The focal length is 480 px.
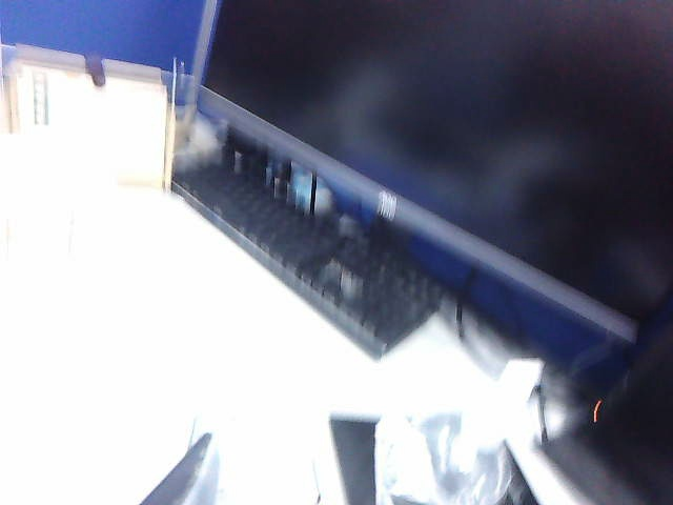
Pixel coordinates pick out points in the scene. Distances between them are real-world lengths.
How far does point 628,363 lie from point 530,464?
0.577 ft

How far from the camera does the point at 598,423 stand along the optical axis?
1.723 feet

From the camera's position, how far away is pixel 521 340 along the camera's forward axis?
2.189ft

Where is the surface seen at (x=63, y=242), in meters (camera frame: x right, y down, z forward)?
(-0.309, -0.009, 0.533)

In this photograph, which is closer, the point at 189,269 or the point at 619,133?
the point at 619,133

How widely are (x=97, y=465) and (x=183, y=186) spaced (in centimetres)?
40.4

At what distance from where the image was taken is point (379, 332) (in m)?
0.532

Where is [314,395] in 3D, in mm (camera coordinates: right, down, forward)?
(-28, 144, 477)

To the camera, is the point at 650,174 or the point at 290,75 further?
the point at 290,75

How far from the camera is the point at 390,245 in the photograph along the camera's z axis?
696 mm

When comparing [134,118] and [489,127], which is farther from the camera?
[134,118]

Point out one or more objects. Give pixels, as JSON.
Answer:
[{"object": "transparent plastic cup", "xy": [443, 463]}]

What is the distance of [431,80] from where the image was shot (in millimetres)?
528

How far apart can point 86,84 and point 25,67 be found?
64mm

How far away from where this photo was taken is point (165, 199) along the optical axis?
2.233ft

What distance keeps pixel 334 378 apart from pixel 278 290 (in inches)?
5.69

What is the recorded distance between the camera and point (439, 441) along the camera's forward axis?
0.365 meters

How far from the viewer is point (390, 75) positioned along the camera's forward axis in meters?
0.545
